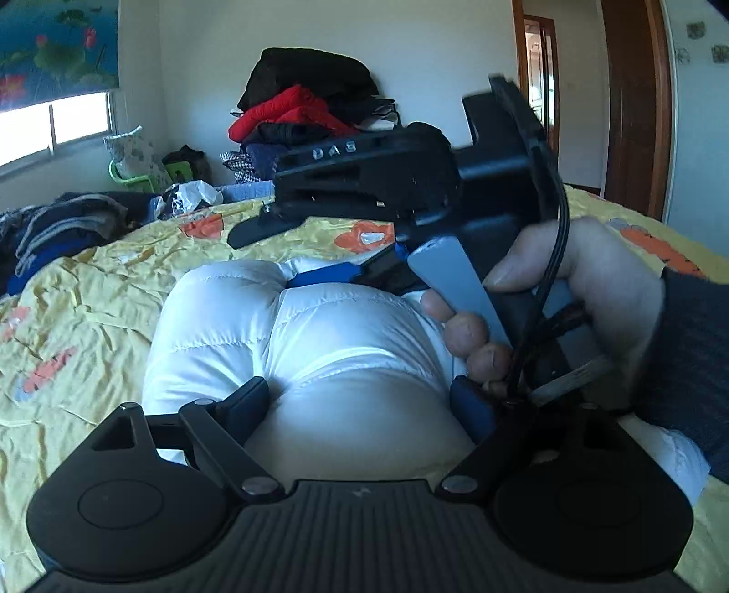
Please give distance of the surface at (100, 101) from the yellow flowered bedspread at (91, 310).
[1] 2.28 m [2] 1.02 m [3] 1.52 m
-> 1
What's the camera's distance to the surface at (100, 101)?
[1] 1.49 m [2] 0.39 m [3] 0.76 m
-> 1
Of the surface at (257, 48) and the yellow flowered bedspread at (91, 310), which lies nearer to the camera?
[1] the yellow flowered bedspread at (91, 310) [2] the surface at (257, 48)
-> 1
